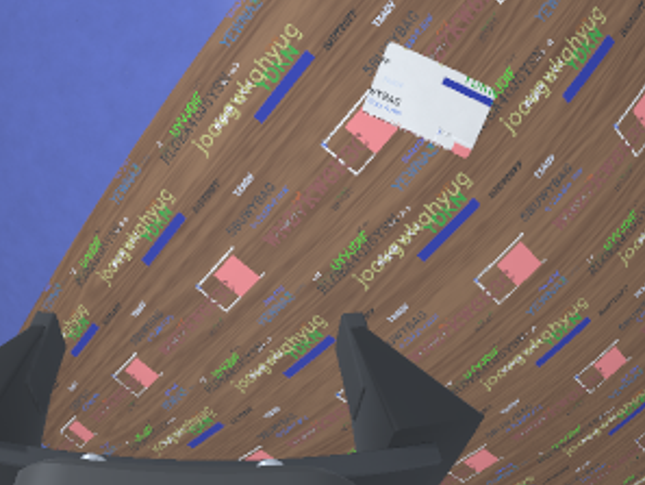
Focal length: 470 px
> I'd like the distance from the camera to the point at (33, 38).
1104 mm
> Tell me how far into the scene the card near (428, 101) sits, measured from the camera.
316 mm
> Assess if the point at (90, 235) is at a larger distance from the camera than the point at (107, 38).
no
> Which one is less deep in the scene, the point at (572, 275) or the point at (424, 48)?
the point at (424, 48)
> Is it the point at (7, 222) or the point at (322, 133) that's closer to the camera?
the point at (322, 133)
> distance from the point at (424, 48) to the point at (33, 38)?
1308 mm
